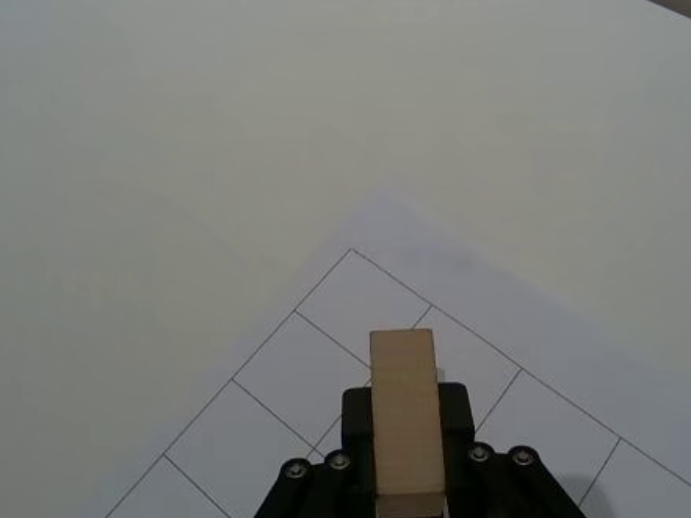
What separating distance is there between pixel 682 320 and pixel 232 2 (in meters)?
0.24

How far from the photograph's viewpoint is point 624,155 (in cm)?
24.0

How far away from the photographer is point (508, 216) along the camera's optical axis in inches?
9.28

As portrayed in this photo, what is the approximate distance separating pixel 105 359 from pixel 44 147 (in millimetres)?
106

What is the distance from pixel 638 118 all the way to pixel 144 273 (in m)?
0.21

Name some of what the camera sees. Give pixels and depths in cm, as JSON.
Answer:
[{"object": "paper", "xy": [279, 434], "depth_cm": 21.0}, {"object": "stamp", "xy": [403, 423], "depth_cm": 16.0}]

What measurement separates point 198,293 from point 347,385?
6.7 cm

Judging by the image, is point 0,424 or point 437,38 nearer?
point 0,424

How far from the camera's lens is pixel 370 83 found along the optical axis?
0.27m

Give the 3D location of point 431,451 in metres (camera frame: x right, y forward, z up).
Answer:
(0.022, 0.155, -0.049)

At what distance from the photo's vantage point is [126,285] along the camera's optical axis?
0.24 metres

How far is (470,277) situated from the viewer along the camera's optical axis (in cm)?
22.7

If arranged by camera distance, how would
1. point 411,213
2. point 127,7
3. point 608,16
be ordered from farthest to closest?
point 127,7 → point 608,16 → point 411,213

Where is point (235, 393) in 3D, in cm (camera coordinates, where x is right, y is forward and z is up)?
(-3.8, 21.8, -4.7)

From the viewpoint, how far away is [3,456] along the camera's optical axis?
0.22m

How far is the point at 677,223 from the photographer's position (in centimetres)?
22.5

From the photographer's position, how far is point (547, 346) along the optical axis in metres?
0.21

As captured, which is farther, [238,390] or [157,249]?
[157,249]
